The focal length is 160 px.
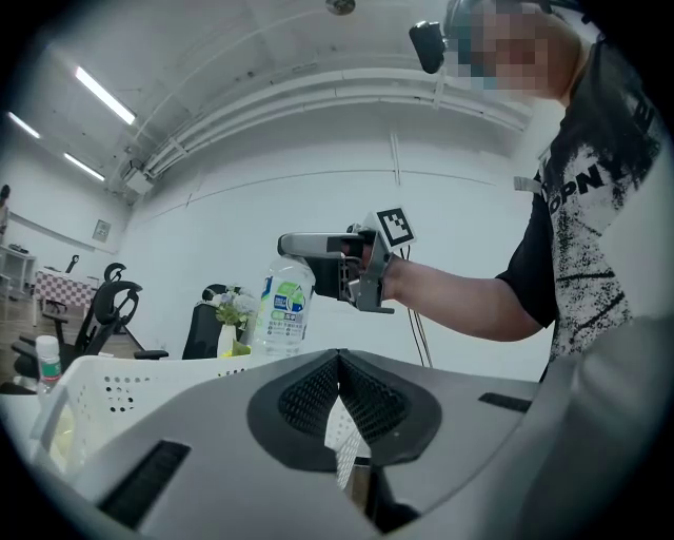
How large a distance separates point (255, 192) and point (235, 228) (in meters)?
0.390

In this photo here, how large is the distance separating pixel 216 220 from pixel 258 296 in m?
0.993

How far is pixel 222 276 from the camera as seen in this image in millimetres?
1189

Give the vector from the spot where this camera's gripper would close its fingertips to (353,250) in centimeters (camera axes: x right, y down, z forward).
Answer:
(1.4, -8.2, 10.3)

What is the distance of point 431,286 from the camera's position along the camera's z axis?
218mm

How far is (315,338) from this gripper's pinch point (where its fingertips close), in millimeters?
938

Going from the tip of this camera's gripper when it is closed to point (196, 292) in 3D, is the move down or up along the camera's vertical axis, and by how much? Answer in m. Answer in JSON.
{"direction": "down", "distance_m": 0.149}

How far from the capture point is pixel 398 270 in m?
0.228

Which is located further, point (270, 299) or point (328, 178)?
point (328, 178)

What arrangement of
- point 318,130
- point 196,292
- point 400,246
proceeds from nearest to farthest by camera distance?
1. point 400,246
2. point 196,292
3. point 318,130

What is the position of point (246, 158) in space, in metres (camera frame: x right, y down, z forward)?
(-1.055, -1.325, 1.494)

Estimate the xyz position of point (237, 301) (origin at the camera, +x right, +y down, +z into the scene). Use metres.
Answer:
(-0.338, 0.101, 0.487)

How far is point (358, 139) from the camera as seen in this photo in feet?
4.119

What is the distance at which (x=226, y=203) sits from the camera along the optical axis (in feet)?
4.521

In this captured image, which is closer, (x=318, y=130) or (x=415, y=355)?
(x=415, y=355)

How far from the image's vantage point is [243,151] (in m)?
1.554

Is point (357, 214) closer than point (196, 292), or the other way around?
point (357, 214)

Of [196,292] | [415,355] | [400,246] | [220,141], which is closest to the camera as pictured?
[400,246]

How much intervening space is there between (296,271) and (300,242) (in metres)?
0.038

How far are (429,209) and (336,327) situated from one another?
1.035 meters

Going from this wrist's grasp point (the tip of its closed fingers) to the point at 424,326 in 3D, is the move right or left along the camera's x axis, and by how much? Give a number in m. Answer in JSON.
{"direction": "right", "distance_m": 0.522}

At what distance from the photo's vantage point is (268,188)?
1.303m

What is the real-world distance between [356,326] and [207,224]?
5.753 ft

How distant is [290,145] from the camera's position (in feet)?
4.595

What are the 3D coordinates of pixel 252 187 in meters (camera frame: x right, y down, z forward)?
(-0.831, -0.828, 1.350)

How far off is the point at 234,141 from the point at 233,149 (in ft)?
0.709

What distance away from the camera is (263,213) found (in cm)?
124.3
